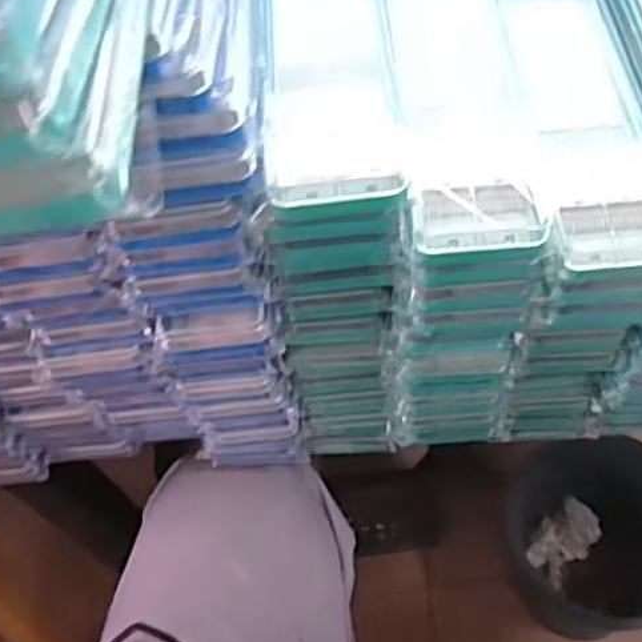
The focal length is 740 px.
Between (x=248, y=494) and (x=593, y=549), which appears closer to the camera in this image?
(x=248, y=494)

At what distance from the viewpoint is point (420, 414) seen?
0.433 meters

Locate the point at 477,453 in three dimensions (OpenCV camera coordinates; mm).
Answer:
(236, 196, 1114)

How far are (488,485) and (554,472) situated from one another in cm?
10.1

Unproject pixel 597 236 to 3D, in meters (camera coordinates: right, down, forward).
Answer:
(0.124, -0.038, 0.319)

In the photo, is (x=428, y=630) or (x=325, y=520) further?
(x=428, y=630)

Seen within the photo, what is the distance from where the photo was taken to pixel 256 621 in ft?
1.704

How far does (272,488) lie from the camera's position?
579mm

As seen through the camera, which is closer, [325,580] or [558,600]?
[325,580]

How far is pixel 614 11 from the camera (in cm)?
37.1

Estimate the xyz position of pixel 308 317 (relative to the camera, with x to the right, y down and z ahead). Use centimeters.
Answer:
(-0.6, -0.3, 39.8)

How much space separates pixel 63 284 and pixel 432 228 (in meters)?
0.168

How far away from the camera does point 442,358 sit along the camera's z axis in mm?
389

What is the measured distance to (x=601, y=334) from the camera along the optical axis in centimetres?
39.2

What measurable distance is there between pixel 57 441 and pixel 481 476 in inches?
28.74

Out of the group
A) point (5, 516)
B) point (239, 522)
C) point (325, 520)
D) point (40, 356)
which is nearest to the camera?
point (40, 356)

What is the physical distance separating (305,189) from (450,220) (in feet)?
0.204

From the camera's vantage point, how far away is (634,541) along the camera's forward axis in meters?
1.025

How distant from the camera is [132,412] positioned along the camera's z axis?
483mm

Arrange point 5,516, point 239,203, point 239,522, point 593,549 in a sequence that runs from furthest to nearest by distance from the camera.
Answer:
1. point 593,549
2. point 5,516
3. point 239,522
4. point 239,203

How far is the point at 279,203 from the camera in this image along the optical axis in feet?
0.961

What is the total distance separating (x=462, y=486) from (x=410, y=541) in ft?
0.362

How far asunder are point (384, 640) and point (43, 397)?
775 mm
